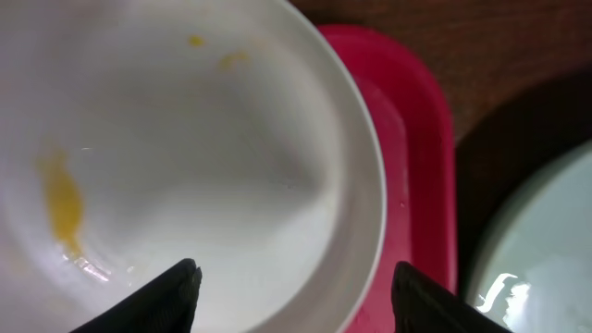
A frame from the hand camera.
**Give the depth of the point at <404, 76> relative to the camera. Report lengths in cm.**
12.7 centimetres

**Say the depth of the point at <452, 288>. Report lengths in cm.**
13.3 centimetres

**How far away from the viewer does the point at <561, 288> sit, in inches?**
5.7 inches

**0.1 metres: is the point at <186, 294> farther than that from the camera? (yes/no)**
No

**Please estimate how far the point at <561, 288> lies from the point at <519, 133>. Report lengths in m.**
0.079 metres

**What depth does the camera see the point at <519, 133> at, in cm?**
14.4 centimetres

